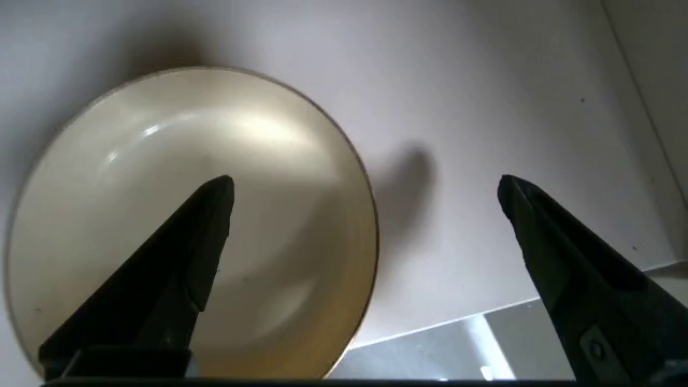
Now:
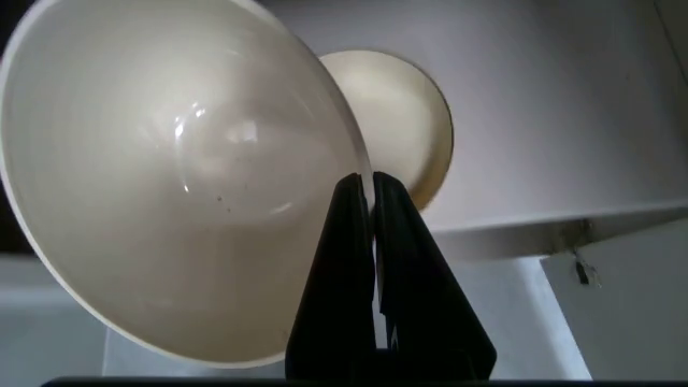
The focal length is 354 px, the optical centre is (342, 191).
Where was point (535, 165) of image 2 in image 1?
[487, 258]
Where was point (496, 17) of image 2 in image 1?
[408, 29]
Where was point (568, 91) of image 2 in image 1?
[515, 144]
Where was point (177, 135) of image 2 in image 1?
out of view
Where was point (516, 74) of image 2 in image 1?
[446, 118]
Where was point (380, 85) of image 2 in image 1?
[248, 139]
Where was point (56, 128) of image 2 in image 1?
out of view
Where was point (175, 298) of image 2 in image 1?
out of view
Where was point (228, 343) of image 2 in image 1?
out of view
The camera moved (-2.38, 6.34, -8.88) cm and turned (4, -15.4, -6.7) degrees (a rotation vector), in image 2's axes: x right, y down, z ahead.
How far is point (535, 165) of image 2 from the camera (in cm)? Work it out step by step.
Match in image 1: (487, 258)
Lens distortion: small
With the camera's turn undone = (487, 258) rotated by (-4, 15.4, 6.7) degrees = (607, 324)
Shift in y = 324 - 165 = 159 px
Pixels from centre = 324 - 191 = 133 px
Depth = (focal length × move down - pixels from centre × move ahead) / shift = (354 × 6.34 - 133 × (-8.88)) / 159 = (2244.36 - (-1181.04)) / 159 = 3425.4 / 159 = 21.5 cm
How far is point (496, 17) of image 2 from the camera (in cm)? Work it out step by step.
Match in image 1: (408, 29)
Lens distortion: small
With the camera's turn undone = (408, 29) rotated by (-4, 15.4, 6.7) degrees = (530, 59)
Shift in y = 59 - 17 = 42 px
Pixels from centre = 59 - 191 = -132 px
Depth = (focal length × move down - pixels from centre × move ahead) / shift = (354 × 6.34 - (-132) × (-8.88)) / 42 = (2244.36 - 1172.16) / 42 = 1072.2 / 42 = 25.5 cm
